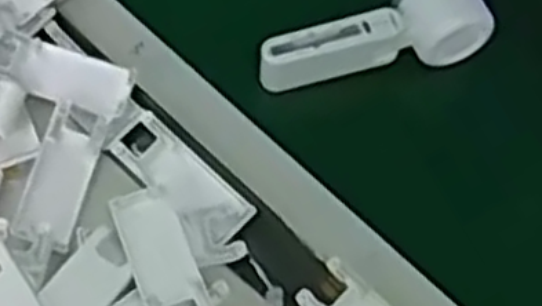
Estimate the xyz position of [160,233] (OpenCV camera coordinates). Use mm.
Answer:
(-69, 51, 590)

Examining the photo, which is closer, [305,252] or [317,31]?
[305,252]

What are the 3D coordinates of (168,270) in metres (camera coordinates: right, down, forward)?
(-0.062, 0.072, 0.573)

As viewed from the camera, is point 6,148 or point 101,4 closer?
point 6,148

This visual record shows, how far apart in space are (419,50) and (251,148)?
0.142 meters

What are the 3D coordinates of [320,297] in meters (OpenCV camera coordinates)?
(0.031, 0.091, 0.599)

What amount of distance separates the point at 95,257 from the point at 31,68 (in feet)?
0.484

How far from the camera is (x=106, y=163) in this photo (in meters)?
0.634

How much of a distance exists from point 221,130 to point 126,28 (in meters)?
0.111

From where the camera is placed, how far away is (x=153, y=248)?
1.919ft

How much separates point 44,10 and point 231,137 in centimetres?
16.3

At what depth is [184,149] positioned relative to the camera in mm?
649

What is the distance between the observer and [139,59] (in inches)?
27.45

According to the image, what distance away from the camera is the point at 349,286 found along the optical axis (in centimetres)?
60.1

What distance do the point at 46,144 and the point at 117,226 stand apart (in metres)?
0.083

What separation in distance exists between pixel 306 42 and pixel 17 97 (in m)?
0.206

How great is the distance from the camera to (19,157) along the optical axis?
62.5 centimetres

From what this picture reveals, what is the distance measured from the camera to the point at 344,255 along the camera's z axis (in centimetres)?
61.4

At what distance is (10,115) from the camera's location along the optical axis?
63.1 centimetres

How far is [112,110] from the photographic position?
64.5 cm
